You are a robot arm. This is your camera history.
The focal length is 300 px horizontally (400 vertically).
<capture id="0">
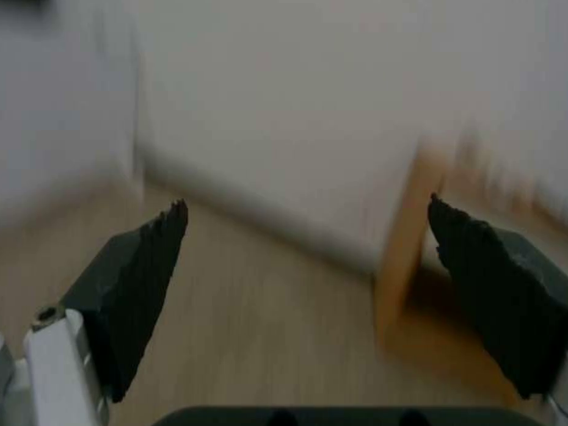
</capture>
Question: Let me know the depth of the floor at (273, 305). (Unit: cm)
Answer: 90.4

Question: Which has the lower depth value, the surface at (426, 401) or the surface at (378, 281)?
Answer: surface at (426, 401)

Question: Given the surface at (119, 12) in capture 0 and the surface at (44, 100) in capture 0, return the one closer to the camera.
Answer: surface at (44, 100) in capture 0

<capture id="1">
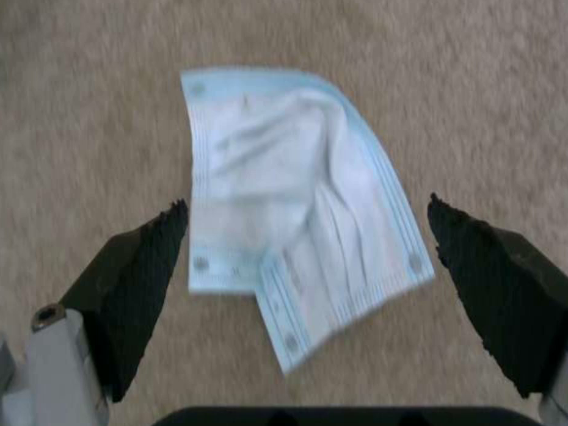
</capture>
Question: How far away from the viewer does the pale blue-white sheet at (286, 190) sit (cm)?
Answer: 14.2

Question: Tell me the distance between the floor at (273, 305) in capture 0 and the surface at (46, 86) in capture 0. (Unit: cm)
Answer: 80.3

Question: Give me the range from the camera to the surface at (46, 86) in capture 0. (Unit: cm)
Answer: 84.0

